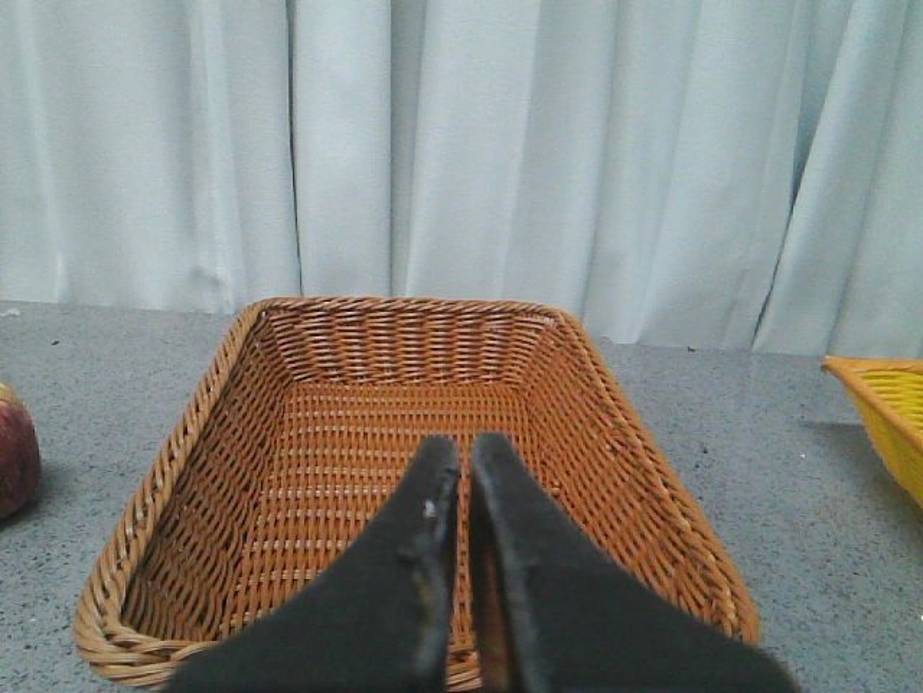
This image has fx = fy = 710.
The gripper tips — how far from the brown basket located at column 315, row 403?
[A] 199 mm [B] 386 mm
B

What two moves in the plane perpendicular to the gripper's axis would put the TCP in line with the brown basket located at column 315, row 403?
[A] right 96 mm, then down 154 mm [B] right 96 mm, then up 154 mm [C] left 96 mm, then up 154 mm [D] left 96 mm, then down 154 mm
D

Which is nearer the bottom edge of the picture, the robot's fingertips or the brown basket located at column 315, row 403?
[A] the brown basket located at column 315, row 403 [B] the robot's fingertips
B

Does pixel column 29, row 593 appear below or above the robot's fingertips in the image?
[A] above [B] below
B

